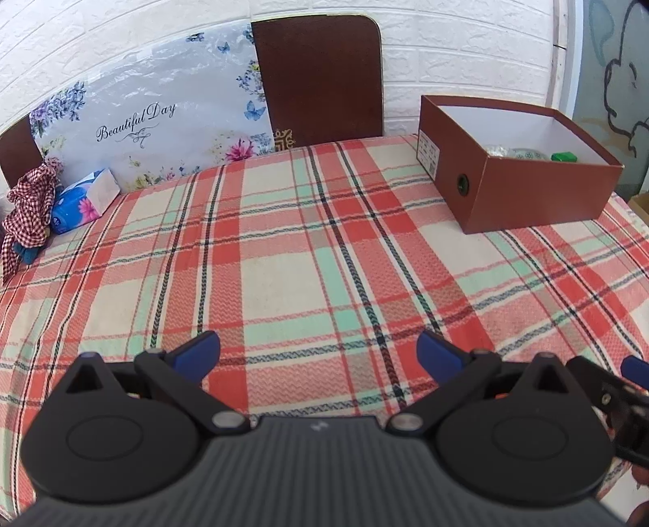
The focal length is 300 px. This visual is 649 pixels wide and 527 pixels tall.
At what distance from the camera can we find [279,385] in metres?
0.22

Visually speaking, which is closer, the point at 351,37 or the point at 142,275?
the point at 142,275

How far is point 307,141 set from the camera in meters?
0.53

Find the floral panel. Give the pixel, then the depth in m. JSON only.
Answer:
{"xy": [154, 118], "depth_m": 0.436}

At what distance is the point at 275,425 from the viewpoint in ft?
0.19

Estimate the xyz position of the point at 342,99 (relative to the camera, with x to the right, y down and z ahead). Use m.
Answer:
(0.046, -0.288, 0.483)

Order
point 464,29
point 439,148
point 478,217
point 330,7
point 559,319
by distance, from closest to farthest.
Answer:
point 559,319 < point 478,217 < point 439,148 < point 330,7 < point 464,29

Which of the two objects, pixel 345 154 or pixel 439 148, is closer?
pixel 439 148

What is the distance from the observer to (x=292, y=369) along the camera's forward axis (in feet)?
0.75

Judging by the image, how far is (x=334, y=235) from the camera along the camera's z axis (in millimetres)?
343

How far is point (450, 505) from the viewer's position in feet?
0.11

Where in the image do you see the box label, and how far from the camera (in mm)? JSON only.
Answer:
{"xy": [429, 156], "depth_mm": 390}

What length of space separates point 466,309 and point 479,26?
581 millimetres

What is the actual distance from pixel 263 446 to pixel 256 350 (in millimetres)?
201

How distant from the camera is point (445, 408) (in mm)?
63

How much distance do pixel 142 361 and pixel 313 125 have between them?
0.51 meters

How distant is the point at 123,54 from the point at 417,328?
0.61 m

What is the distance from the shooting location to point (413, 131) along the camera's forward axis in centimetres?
57.1

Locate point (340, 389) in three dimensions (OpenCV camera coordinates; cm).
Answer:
(1.8, 9.6, 21.4)
